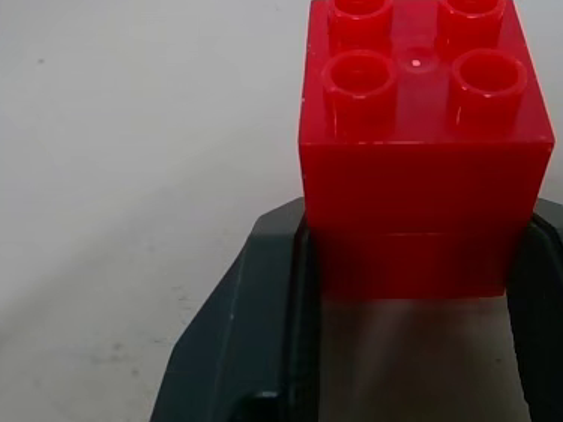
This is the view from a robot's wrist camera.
Pixel [379, 156] lies at roughly 7.2cm from the camera.
Pixel [380, 218] is at a depth of 7.9cm.
The camera's distance to the red cube seen at [425, 131] comes out to 7.1cm.
The picture puts pixel [27, 272] at a depth of 11.0cm.
When pixel [186, 263] and pixel [523, 236] are compared by distance to the camera, the closer is pixel [523, 236].
Along the camera's viewing axis, pixel [427, 33] is 8.4cm out.
Relative to the camera, pixel [560, 278] sits at a depth of 6.7cm.
The 3D distance between pixel [427, 33] and pixel [560, 278] comes to 4.0cm.
